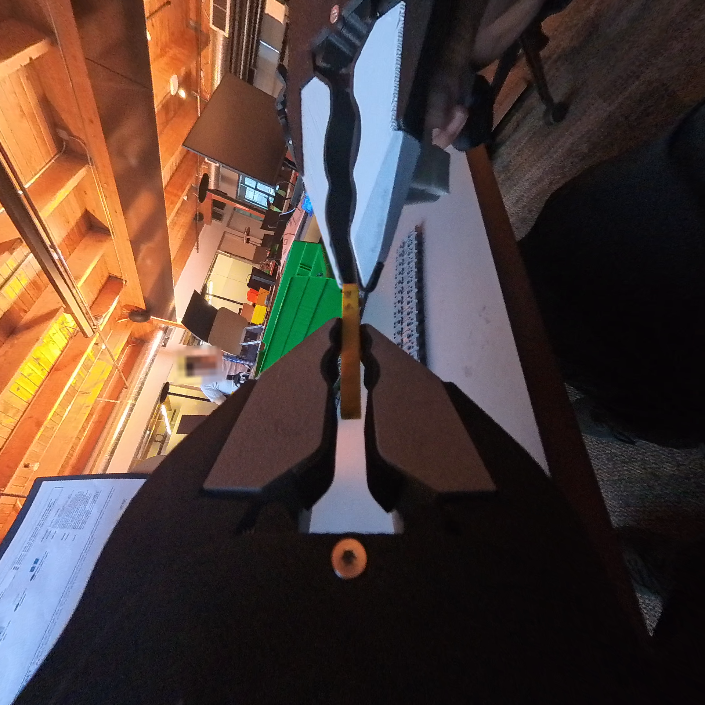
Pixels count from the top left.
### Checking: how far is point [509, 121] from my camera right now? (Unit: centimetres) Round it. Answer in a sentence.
The distance from the camera to point [509, 121] is 131 cm.

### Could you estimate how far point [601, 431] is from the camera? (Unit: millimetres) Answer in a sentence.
The z-distance from the camera to point [601, 431] is 576 mm.

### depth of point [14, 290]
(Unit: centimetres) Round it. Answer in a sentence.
Looking through the camera, point [14, 290] is about 351 cm away.

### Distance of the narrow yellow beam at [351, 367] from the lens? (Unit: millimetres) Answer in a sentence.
The narrow yellow beam at [351, 367] appears at a camera distance of 125 mm.

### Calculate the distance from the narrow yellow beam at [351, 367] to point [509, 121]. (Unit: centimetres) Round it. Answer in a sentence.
From the narrow yellow beam at [351, 367] to point [509, 121] it is 171 cm.

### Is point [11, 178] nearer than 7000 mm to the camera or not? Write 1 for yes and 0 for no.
1

